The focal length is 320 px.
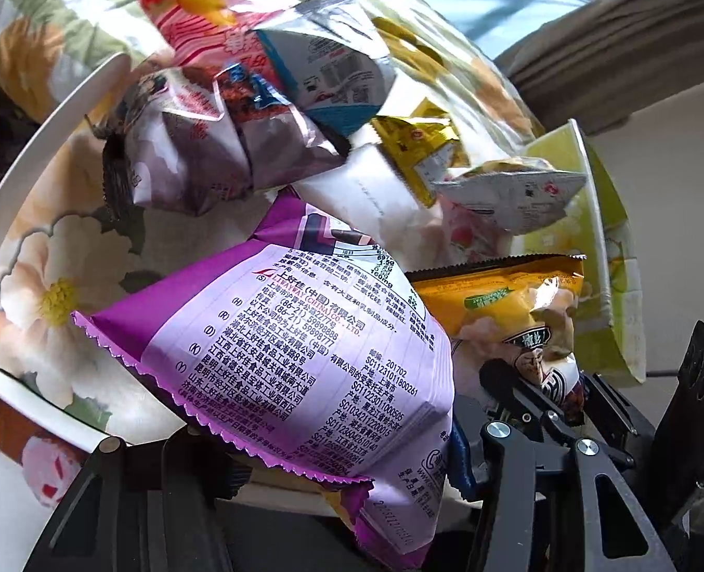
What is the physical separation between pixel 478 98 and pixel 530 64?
0.59 m

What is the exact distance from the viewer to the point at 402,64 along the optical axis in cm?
60.8

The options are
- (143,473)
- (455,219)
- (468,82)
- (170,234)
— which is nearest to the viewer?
(143,473)

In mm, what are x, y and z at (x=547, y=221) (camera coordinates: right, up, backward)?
(160, 53, -224)

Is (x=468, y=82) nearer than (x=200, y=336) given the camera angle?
No

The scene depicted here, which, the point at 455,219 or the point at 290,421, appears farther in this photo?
the point at 455,219

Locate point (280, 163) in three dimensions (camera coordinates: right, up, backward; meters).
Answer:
(-0.036, 0.062, -0.152)

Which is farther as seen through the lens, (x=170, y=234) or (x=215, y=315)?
(x=170, y=234)

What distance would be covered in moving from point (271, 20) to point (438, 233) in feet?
0.68

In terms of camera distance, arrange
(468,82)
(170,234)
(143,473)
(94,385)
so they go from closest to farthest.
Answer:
(143,473)
(94,385)
(170,234)
(468,82)

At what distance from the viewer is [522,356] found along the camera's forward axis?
5.97 inches

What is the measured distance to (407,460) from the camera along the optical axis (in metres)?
0.08

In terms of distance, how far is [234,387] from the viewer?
0.220ft

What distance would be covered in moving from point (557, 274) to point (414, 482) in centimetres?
15.4

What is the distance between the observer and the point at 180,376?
0.06m

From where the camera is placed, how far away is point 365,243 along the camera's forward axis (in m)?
0.10

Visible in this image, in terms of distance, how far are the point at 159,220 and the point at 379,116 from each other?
18.7cm

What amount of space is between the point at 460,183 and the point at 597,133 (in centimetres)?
152.7

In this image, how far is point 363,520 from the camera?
7.5cm

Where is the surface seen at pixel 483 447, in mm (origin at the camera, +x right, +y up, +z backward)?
(38, -47, -79)

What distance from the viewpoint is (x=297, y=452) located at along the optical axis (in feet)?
0.23

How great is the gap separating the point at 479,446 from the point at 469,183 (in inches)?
7.97

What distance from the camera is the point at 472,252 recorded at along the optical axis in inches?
10.03
